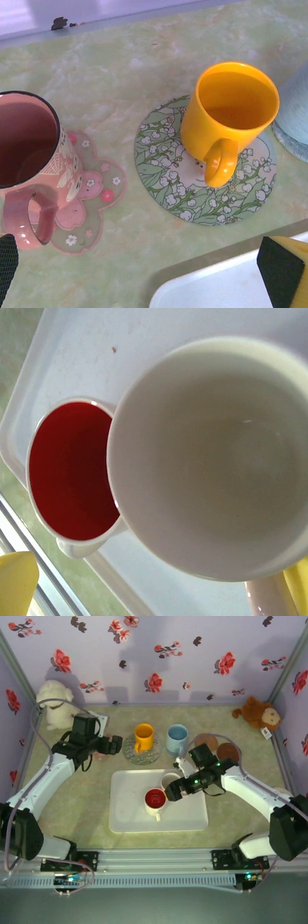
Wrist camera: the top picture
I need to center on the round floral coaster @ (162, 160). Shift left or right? right
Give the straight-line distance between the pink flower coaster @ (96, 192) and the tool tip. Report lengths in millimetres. ~214 millimetres
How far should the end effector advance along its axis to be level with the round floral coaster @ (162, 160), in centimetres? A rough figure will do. ~21 centimetres
